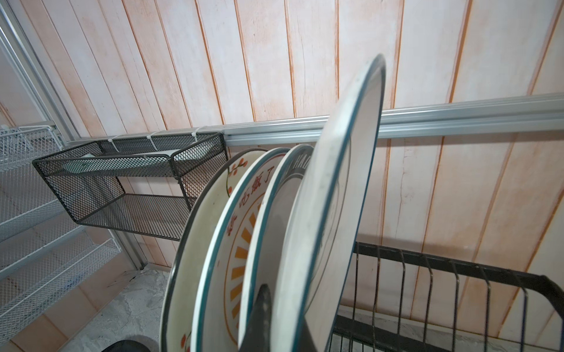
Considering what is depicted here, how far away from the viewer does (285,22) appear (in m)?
0.280

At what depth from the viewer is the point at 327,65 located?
0.935 feet

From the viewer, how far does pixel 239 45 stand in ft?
1.024

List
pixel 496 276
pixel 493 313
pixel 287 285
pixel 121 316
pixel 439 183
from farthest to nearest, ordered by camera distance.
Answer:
pixel 121 316 → pixel 493 313 → pixel 439 183 → pixel 496 276 → pixel 287 285

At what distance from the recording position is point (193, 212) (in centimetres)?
11.2

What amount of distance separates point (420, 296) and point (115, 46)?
2.428 feet

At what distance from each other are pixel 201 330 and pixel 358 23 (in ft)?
1.096

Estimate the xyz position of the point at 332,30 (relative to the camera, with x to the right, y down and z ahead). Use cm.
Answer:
(7.7, -19.1, 26.7)

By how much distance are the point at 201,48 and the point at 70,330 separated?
2.397 feet

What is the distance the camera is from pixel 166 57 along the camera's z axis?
0.356 metres

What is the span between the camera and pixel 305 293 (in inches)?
2.46

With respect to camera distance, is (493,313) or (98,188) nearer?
(493,313)

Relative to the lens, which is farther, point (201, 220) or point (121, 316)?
point (121, 316)

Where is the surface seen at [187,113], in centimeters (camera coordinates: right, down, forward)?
(-17.6, -12.6, 39.1)

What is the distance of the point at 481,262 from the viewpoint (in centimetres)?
32.5

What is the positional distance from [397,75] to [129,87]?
19.19 inches

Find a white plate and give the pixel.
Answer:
[338, 182]

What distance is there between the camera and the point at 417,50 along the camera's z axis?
9.72 inches
